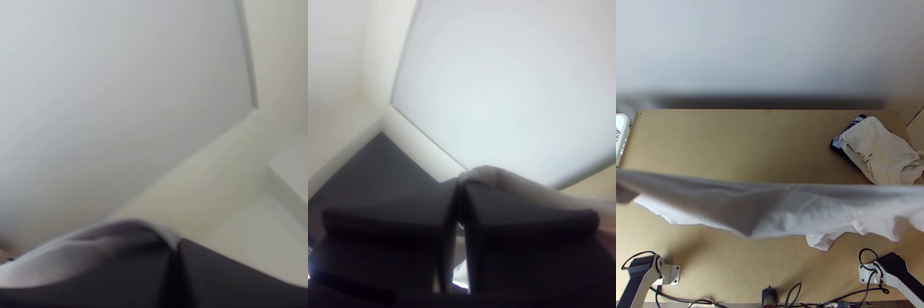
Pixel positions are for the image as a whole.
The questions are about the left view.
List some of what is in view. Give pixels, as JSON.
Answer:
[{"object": "shirt", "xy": [29, 268]}]

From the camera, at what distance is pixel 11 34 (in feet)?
2.311

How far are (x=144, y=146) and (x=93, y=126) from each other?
272 millimetres

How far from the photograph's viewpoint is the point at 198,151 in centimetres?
144.2

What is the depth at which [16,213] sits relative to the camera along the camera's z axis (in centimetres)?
109.3

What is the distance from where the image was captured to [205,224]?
2014 millimetres

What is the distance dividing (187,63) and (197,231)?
4.310ft

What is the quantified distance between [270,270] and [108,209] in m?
1.338

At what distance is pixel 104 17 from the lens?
811mm

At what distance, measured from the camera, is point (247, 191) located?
203.6 cm

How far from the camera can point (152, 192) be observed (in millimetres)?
1459

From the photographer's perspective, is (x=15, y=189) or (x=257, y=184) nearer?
(x=15, y=189)

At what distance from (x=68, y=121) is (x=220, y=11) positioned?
0.671 m

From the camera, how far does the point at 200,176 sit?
62.41 inches

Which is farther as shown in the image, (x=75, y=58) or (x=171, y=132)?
(x=171, y=132)

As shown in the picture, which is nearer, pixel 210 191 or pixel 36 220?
pixel 36 220

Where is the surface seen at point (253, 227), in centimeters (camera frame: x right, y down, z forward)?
(76.2, 55.8, 214.7)

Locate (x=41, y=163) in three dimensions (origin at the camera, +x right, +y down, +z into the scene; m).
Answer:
(-0.404, 0.033, 1.023)
